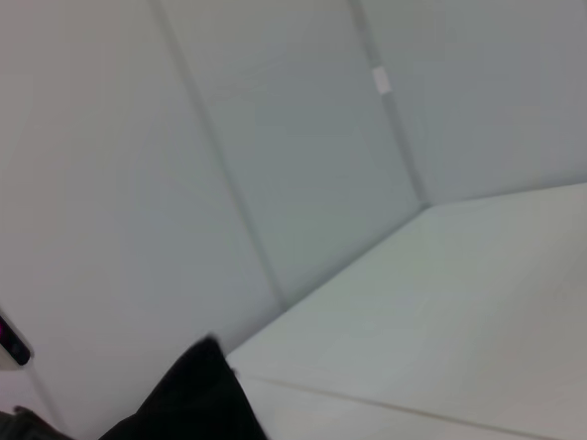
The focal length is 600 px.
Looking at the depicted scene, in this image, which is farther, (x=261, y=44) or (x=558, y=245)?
(x=261, y=44)

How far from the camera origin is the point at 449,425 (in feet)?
1.790

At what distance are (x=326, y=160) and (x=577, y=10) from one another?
17.71 inches

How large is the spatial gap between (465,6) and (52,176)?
0.685 m

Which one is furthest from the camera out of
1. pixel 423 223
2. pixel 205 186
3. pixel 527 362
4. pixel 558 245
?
pixel 423 223

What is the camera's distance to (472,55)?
100.2 cm

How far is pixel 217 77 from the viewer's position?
0.962 metres

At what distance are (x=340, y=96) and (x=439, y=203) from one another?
300 millimetres

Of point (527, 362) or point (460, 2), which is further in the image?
point (460, 2)

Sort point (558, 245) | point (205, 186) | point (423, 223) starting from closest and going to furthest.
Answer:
point (558, 245)
point (205, 186)
point (423, 223)

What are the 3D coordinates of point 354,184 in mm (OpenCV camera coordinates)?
(114, -66, 1119)

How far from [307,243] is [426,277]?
24.9 centimetres

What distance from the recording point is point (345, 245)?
111.2 cm

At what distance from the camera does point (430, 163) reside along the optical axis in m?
1.158

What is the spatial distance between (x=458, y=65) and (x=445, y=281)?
1.305ft

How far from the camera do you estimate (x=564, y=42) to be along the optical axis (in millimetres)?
897

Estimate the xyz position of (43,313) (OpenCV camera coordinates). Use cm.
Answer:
(-34.1, 12.8, 82.7)

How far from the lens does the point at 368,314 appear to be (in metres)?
0.855

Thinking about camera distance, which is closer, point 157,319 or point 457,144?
point 157,319

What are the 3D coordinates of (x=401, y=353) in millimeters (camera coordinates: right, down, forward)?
(126, 157, 708)

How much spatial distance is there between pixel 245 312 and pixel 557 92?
23.76 inches

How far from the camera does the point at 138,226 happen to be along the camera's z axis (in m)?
0.896

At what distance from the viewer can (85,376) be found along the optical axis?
2.817ft
